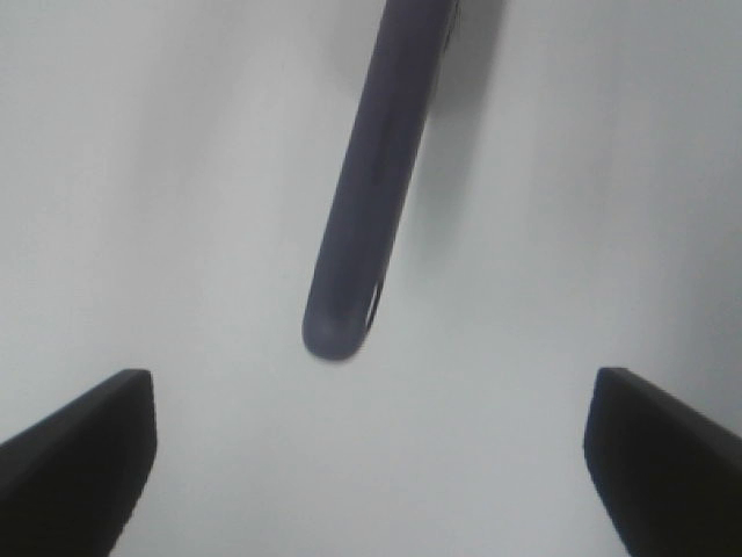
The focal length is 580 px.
Along the approach direction, how far must the gripper still advance to reach the brush?
12.2 centimetres

Are the gripper and the brush aligned to within 1 centimetre?
No

